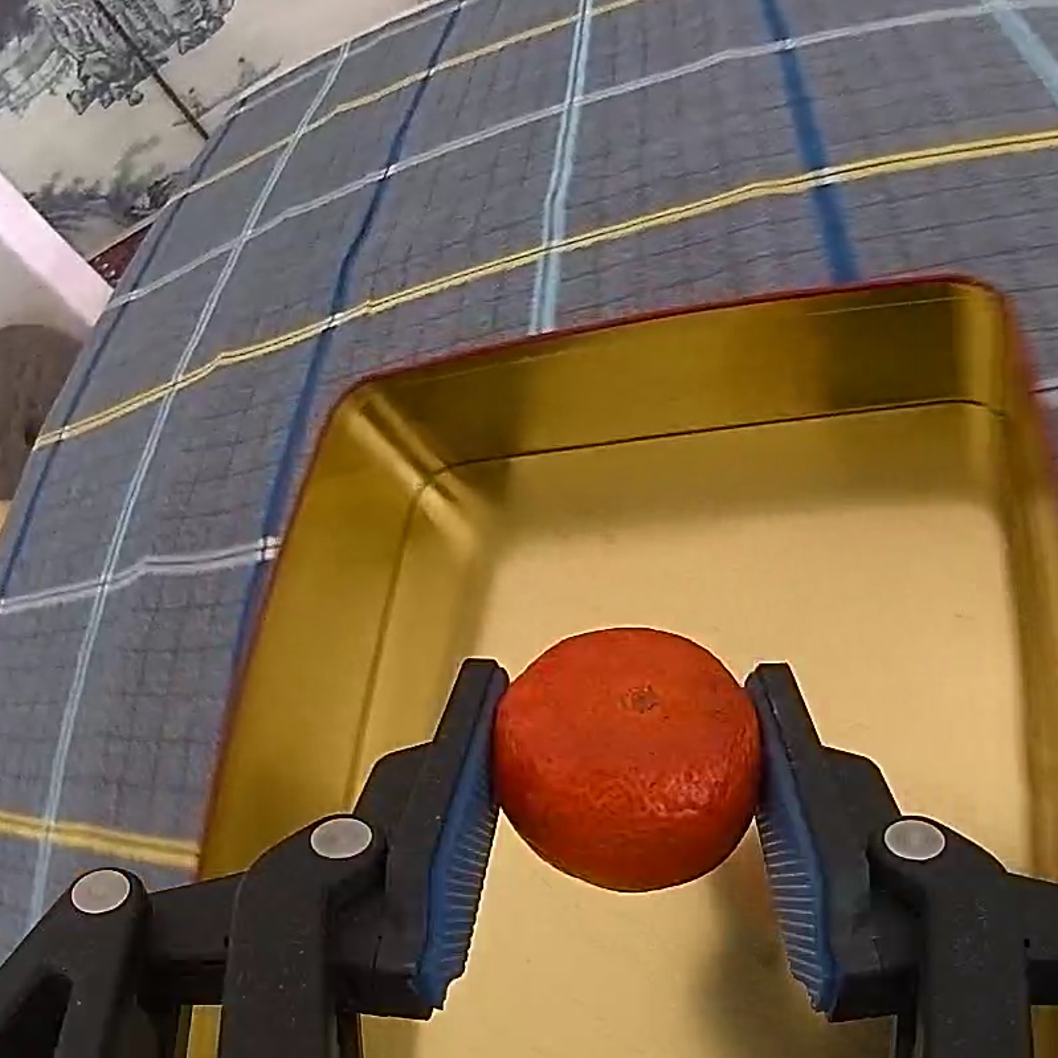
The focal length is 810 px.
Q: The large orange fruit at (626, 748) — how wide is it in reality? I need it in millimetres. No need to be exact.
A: 32
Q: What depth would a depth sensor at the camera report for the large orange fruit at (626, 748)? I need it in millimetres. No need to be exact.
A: 92
